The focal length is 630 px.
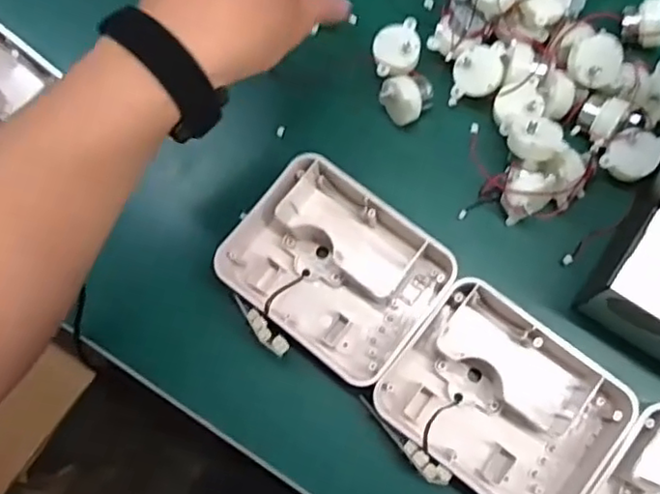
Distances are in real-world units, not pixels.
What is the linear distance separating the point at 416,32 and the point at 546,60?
0.091m

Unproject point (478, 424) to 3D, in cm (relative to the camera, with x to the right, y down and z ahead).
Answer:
(9.5, 11.1, 39.4)

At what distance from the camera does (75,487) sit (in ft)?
3.022

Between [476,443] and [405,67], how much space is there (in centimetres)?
25.2

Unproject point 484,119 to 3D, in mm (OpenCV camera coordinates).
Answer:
(109, -89, 433)

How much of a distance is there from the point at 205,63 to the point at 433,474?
0.249m

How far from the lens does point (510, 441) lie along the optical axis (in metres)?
0.388

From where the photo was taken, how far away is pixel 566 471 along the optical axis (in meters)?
0.375

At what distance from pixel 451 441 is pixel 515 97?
0.227 m

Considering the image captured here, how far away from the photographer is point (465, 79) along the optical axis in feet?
1.395

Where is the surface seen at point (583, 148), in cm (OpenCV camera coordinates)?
(17.1, -6.7, 41.3)

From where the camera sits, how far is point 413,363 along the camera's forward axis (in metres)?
0.398

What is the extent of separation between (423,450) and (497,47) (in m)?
0.265

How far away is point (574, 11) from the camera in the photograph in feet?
1.413

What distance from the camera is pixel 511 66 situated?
0.416 m

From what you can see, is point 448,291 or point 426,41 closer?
point 448,291

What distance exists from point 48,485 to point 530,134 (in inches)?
32.39

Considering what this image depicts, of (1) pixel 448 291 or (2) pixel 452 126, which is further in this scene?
(2) pixel 452 126

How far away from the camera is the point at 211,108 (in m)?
0.322

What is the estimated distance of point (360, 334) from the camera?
412mm
